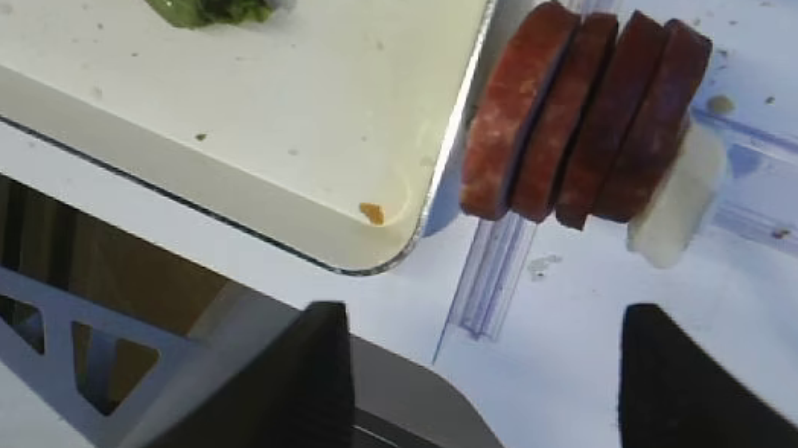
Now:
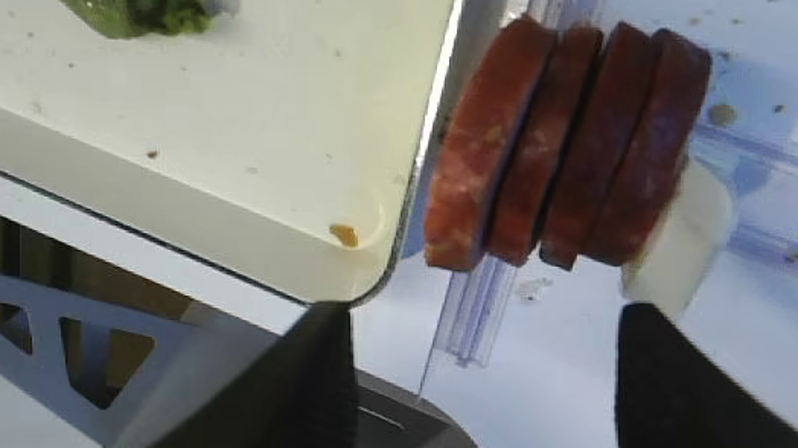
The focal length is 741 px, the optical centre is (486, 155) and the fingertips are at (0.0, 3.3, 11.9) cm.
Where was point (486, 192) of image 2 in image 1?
[517, 139]
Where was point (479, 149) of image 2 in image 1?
[513, 99]
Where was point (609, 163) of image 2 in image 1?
[623, 121]
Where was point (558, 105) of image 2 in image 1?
[580, 70]
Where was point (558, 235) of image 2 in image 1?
[575, 187]
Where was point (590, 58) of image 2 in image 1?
[608, 36]
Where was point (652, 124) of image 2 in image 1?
[660, 89]
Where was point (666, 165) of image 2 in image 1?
[671, 126]
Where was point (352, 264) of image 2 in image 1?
[378, 238]
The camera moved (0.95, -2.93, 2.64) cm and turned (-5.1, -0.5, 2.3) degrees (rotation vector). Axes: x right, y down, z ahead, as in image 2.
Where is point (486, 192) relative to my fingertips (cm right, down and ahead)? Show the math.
Same point in image 1: (517, 139)
Lens distortion: small
Corrected for the turn = (517, 139) rotated by (5.1, 0.5, -2.3) degrees = (522, 71)
Disparity in y = 71 - 192 = -121 px
Pixels from centre = 71 - 155 = -84 px
Depth = (focal length × move down - pixels from centre × move ahead) / disparity = (741 × (-2.93) - (-84) × 2.64) / (-121) = (-2171.13 - (-221.76)) / (-121) = -1949.37 / (-121) = 16.1 cm
Right of the camera = (x - centre x) × depth / focal length = (486 - 486) × 16.1 / 741 = 0.0 cm
Down from the camera = (y - centre y) × depth / focal length = (192 - 155) × 16.1 / 741 = 0.8 cm
Offset = (right, down, depth) - fingertips = (0.0, 0.8, 16.1) - (0.0, 3.3, 11.9) = (0.0, -2.5, 4.2) cm
Would the fingertips close on that exact spot? no
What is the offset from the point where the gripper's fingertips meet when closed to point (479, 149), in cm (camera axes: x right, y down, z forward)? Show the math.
Same point in image 1: (513, 99)
Lens distortion: small
Corrected for the turn = (513, 99) rotated by (5.1, 0.5, -2.3) degrees = (516, 31)
Disparity in y = 31 - 149 = -118 px
Pixels from centre = 31 - 155 = -124 px
Depth = (focal length × move down - pixels from centre × move ahead) / disparity = (741 × (-2.93) - (-124) × 2.64) / (-118) = (-2171.13 - (-327.36)) / (-118) = -1843.77 / (-118) = 15.6 cm
Right of the camera = (x - centre x) × depth / focal length = (479 - 486) × 15.6 / 741 = -0.1 cm
Down from the camera = (y - centre y) × depth / focal length = (149 - 155) × 15.6 / 741 = -0.1 cm
Offset = (right, down, depth) - fingertips = (-0.1, -0.1, 15.6) - (0.0, 3.3, 11.9) = (-0.1, -3.4, 3.7) cm
Would the fingertips close on that exact spot? no
